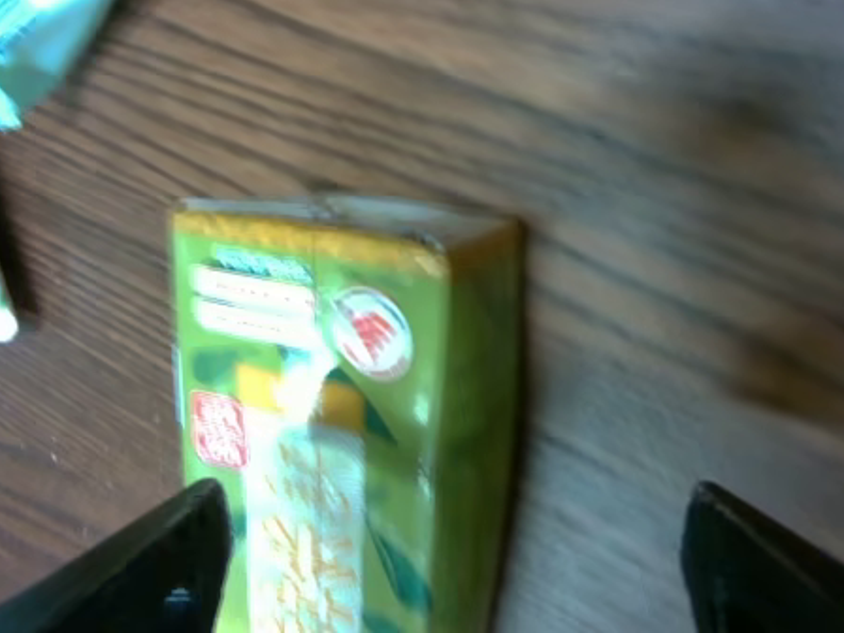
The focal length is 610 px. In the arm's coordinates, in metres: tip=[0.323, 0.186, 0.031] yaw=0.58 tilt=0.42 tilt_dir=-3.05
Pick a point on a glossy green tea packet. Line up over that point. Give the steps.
Glossy green tea packet: pixel (12, 10)
Going straight down, the gripper lands at: (491, 455)
Gap right in the image ≈ -0.117 m
Gap up in the image ≈ 0.085 m
Image right, in the arm's axes = (cos(yaw), sin(yaw)) = (cos(0.58), sin(0.58)) = (0.836, 0.548)
Image up, in the arm's axes = (-sin(yaw), cos(yaw)) = (-0.548, 0.836)
Move = gap right × image right + gap up × image up = -0.117 × (0.836, 0.548) + 0.085 × (-0.548, 0.836) = (-0.144, 0.007) m
New position = tip + move = (0.323, 0.186) + (-0.144, 0.007) = (0.179, 0.193) m
Length of the move = √((-0.144)² + 0.007²) = 0.144 m
Lined up before moving (within 0.02 m)? 0.144 ≥ 0.02, so no
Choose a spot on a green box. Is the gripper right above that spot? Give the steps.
Green box: pixel (347, 294)
Going straight down, the gripper lands at: (491, 455)
Gap right in the image ≈ -0.021 m
Gap up in the image ≈ 0.032 m
Image right, in the arm's axes = (cos(yaw), sin(yaw)) = (cos(0.58), sin(0.58)) = (0.836, 0.548)
Image up, in the arm's axes = (-sin(yaw), cos(yaw)) = (-0.548, 0.836)
Move = gap right × image right + gap up × image up = -0.021 × (0.836, 0.548) + 0.032 × (-0.548, 0.836) = (-0.035, 0.015) m
New position = tip + move = (0.323, 0.186) + (-0.035, 0.015) = (0.288, 0.201) m
Length of the move = √((-0.035)² + 0.015²) = 0.038 m
Lined up (within 0.02 m)? 0.038 ≥ 0.02, so no
